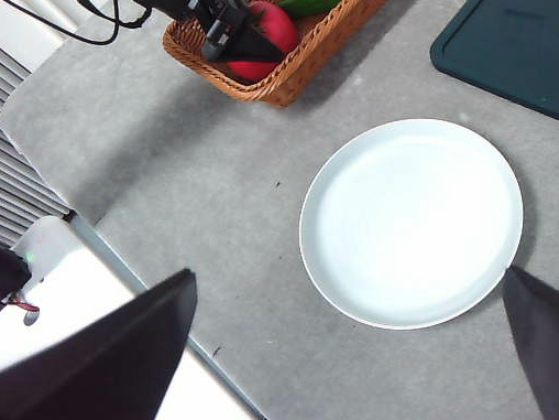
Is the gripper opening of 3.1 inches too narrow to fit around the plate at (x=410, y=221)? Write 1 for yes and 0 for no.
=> 1
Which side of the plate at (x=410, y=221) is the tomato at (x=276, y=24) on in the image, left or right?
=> left
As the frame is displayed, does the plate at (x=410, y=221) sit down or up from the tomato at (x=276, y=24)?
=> down
